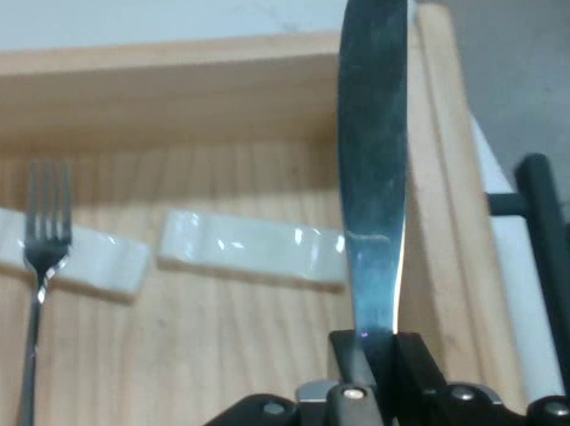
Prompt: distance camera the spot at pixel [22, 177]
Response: 469mm

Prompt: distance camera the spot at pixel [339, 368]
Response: 159mm

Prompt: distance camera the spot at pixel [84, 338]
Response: 430mm

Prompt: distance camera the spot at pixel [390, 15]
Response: 180mm

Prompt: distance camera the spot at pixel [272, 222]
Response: 453mm

